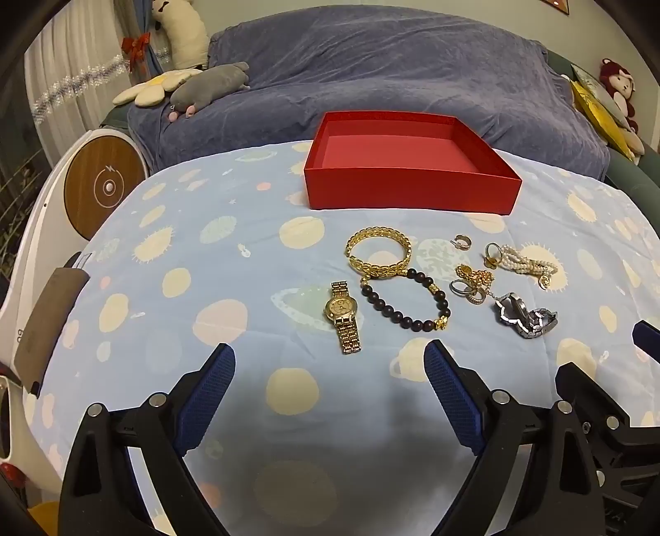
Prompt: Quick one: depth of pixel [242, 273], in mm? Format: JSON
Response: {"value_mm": 223}

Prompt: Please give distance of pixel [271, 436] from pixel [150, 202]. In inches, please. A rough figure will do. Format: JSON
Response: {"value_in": 17}

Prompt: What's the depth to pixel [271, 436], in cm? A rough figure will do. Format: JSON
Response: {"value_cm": 13}

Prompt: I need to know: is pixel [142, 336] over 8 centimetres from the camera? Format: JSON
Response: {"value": true}

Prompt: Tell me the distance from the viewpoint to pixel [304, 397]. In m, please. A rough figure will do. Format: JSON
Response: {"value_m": 0.15}

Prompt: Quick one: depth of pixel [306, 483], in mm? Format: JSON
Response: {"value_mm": 112}

